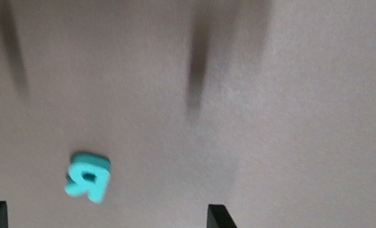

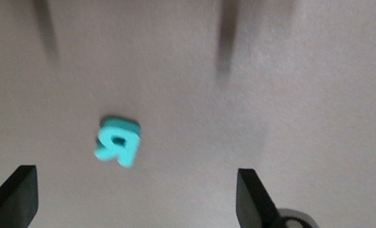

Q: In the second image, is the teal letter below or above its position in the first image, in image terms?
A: above
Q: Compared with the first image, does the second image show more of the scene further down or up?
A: down
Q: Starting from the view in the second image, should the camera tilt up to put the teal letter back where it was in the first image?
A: yes
